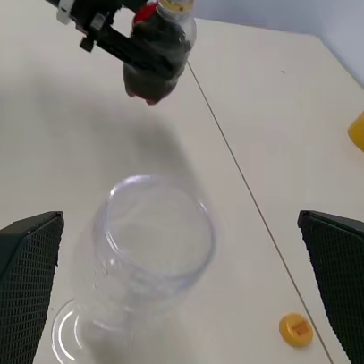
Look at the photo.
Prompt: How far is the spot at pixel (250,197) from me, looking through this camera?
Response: Roughly 44.1cm.

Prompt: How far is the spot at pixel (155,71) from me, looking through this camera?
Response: Roughly 35.8cm.

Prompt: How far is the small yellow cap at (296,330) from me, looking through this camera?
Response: Roughly 33.5cm.

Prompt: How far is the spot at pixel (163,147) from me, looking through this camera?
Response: Roughly 44.1cm.

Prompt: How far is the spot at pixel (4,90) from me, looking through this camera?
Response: Roughly 41.3cm.

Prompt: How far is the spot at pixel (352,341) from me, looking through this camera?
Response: Roughly 8.2cm.

